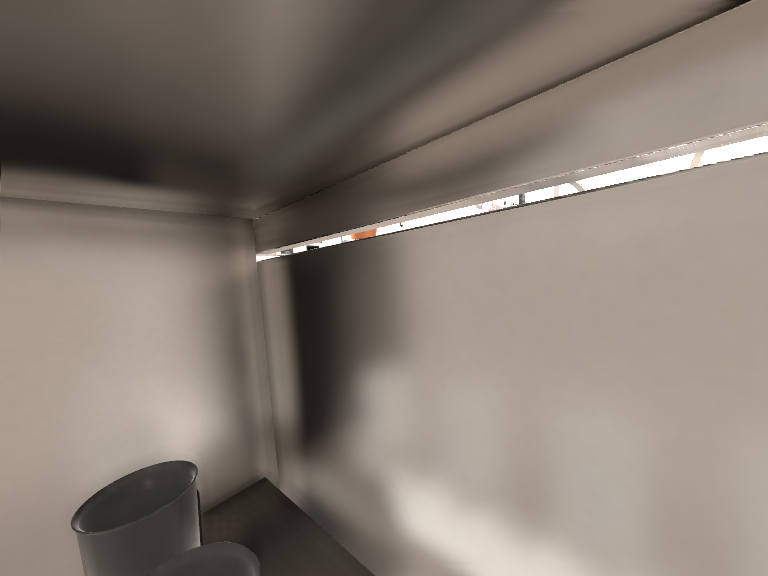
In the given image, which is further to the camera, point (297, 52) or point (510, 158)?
point (510, 158)

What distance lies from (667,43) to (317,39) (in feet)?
0.515

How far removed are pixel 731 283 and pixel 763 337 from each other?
0.080 ft

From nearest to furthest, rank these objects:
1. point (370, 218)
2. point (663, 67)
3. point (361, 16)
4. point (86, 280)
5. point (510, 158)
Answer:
point (361, 16)
point (663, 67)
point (510, 158)
point (370, 218)
point (86, 280)

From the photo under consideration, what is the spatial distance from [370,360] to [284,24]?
0.247 metres

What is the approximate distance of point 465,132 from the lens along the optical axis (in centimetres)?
19.9

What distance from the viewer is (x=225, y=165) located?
0.237 metres

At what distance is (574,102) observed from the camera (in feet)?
0.515

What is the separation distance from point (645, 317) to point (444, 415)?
149 mm

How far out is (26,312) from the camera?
0.272 metres

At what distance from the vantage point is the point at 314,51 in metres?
0.127

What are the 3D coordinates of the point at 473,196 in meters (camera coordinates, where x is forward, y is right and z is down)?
(0.200, 0.061, -0.063)

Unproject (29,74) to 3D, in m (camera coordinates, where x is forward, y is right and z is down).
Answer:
(0.127, -0.154, -0.093)

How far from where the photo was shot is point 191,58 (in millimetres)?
125

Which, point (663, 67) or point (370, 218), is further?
point (370, 218)

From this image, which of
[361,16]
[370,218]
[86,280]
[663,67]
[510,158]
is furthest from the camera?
[86,280]

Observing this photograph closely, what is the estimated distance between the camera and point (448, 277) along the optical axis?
8.67 inches

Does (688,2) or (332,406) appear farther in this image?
(332,406)

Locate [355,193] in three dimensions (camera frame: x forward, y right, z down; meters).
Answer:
(0.278, -0.027, -0.090)

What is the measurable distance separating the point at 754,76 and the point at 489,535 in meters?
0.295

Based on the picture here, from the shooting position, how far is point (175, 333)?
1.168 feet

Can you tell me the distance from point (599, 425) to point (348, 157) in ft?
0.824

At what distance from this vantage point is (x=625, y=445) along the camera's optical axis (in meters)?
0.157
